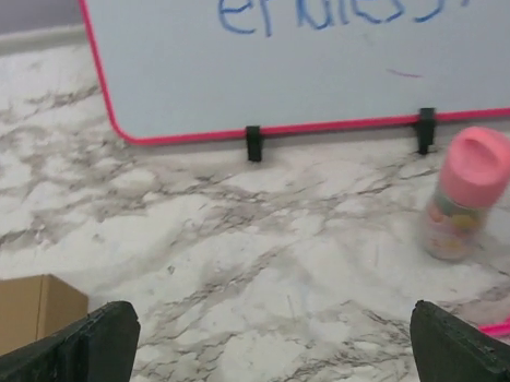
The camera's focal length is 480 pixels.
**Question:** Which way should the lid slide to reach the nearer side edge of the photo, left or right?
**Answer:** Right

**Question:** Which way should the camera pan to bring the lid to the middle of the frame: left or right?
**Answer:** Right

